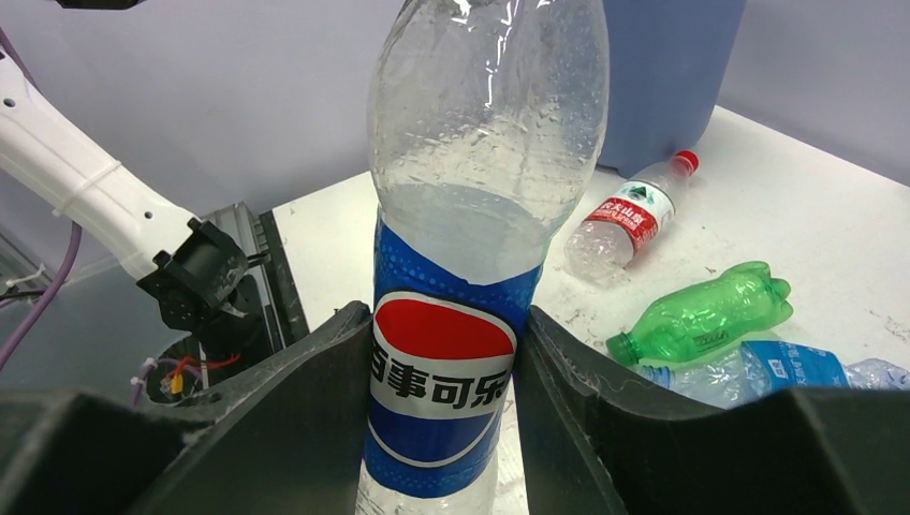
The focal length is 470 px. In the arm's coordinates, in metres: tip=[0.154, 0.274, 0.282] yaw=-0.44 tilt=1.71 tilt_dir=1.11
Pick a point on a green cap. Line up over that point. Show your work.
Green cap: at (620, 349)
Going straight down, the gripper lands at: (442, 313)
Offset right in the image ≈ 0.117 m
Offset up in the image ≈ 0.160 m, after correcting for the viewing angle (in raw pixels, the point is below the landing spot)
Image right, in the arm's axes = (cos(yaw), sin(yaw)) = (cos(-0.44), sin(-0.44)) = (0.905, -0.426)
Image up, in the arm's axes = (-sin(yaw), cos(yaw)) = (0.426, 0.905)
Move = offset right × image right + offset up × image up = 0.117 × (0.905, -0.426) + 0.160 × (0.426, 0.905) = (0.174, 0.095) m
Goal = tip + move = (0.154, 0.274) + (0.174, 0.095) = (0.328, 0.369) m
Distance to move = √(0.174² + 0.095²) = 0.198 m
Lined up to begin with (within 0.02 m)? 0.198 ≥ 0.02, so no
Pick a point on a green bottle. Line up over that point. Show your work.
Green bottle: at (696, 319)
Going straight down, the gripper lands at: (442, 313)
Offset right in the image ≈ 0.182 m
Offset up in the image ≈ 0.167 m
Image right, in the arm's axes = (cos(yaw), sin(yaw)) = (cos(-0.44), sin(-0.44)) = (0.905, -0.426)
Image up, in the arm's axes = (-sin(yaw), cos(yaw)) = (0.426, 0.905)
Move = offset right × image right + offset up × image up = 0.182 × (0.905, -0.426) + 0.167 × (0.426, 0.905) = (0.236, 0.074) m
Goal = tip + move = (0.154, 0.274) + (0.236, 0.074) = (0.390, 0.348) m
Distance to move = √(0.236² + 0.074²) = 0.247 m
Lined up to begin with (within 0.02 m)? 0.247 ≥ 0.02, so no
